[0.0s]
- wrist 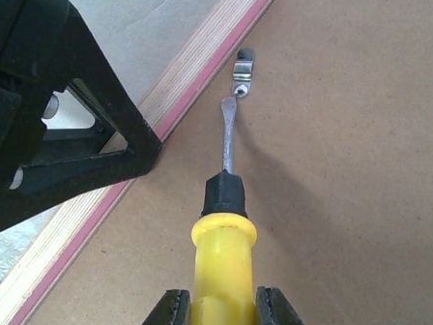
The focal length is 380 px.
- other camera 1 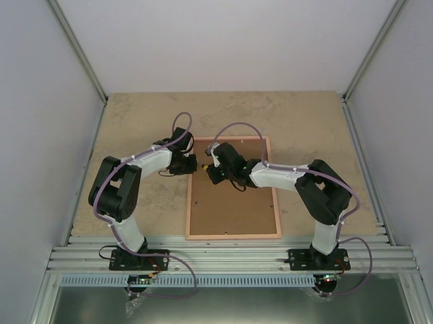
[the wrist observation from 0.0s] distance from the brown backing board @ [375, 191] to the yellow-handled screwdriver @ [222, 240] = 6.7 cm.
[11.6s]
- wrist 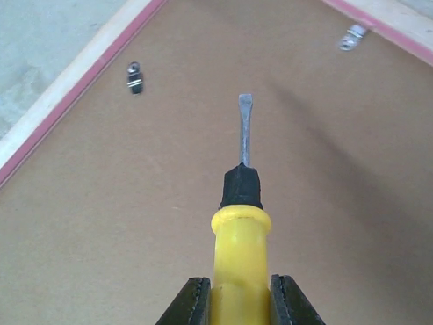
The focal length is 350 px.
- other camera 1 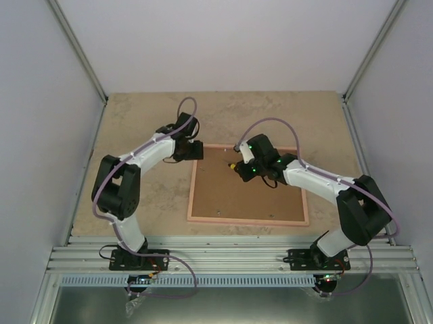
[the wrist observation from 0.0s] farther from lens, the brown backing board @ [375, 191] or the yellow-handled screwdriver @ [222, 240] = The brown backing board.
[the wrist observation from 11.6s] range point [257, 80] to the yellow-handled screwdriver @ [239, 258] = 12.7 cm.
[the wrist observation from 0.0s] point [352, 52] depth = 15.6 cm.
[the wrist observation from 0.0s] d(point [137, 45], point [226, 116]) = 7.4 cm.
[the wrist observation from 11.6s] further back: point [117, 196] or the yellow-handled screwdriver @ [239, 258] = Point [117, 196].
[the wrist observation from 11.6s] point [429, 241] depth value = 15.5 cm.
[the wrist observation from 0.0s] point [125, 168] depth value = 13.9 cm.
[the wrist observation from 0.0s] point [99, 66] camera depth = 10.3 cm.
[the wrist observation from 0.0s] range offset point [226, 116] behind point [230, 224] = 4.8 cm.
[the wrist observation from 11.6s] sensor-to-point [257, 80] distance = 19.6 cm.
